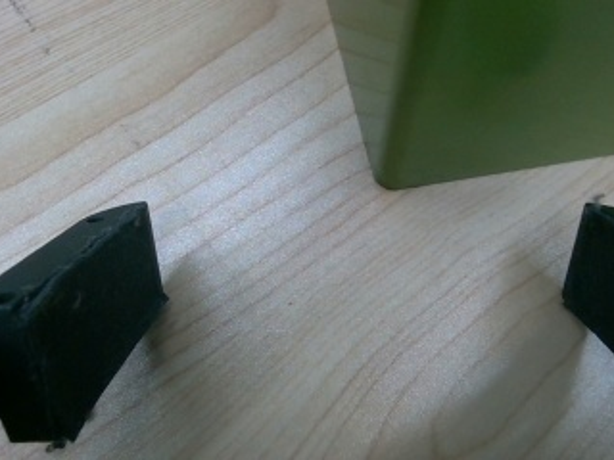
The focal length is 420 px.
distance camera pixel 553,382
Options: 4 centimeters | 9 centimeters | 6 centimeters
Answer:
9 centimeters
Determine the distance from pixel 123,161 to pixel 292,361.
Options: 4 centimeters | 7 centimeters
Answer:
7 centimeters
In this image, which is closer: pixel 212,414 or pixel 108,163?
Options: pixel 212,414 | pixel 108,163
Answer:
pixel 212,414
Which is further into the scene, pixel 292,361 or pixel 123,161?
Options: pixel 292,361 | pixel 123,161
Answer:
pixel 123,161
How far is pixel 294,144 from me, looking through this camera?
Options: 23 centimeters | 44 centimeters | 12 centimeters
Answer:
12 centimeters
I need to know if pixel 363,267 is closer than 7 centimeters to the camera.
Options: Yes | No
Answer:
No
